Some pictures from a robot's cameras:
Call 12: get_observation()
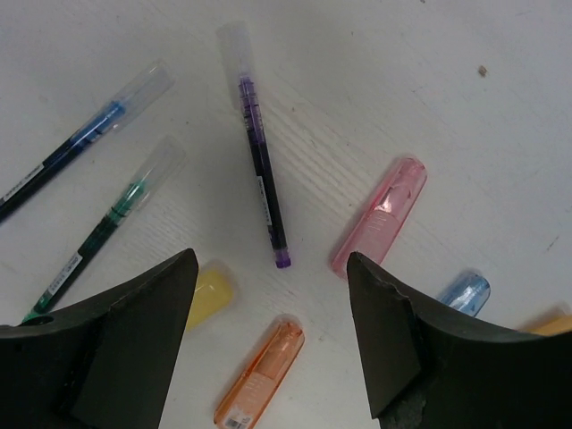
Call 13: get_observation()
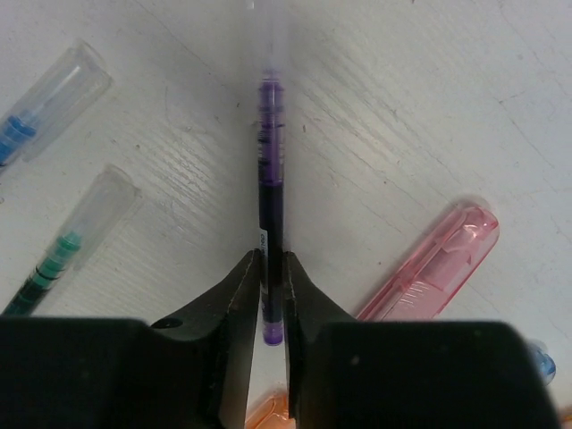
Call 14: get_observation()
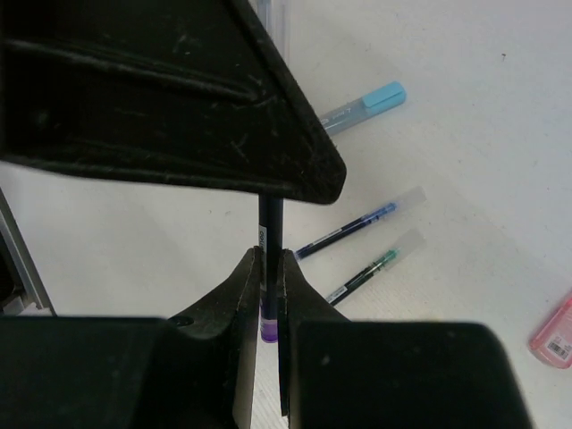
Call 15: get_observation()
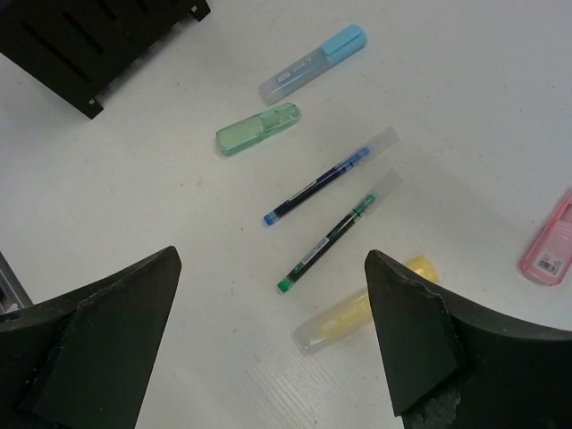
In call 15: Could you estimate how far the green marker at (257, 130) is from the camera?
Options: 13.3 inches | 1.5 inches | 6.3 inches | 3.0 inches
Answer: 13.3 inches
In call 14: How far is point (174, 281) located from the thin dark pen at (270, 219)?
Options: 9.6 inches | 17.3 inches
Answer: 9.6 inches
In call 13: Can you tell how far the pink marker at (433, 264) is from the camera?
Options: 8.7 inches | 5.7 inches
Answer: 5.7 inches
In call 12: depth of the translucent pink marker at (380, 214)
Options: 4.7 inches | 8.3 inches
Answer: 8.3 inches
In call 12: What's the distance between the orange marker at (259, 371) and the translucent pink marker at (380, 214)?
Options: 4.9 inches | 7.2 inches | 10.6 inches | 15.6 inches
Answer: 4.9 inches
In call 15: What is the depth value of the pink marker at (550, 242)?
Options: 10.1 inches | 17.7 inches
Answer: 10.1 inches
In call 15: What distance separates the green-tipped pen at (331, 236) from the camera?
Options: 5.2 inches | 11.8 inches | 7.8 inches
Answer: 11.8 inches
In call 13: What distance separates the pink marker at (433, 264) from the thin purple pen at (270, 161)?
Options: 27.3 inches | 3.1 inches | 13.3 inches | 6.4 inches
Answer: 3.1 inches
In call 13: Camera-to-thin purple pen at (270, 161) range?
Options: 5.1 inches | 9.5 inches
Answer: 5.1 inches
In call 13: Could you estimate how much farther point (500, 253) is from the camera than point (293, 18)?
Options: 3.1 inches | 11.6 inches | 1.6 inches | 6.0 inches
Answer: 1.6 inches
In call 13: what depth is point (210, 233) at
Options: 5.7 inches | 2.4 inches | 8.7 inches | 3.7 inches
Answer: 5.7 inches
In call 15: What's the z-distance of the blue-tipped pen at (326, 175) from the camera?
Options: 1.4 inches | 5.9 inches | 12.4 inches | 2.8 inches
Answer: 12.4 inches
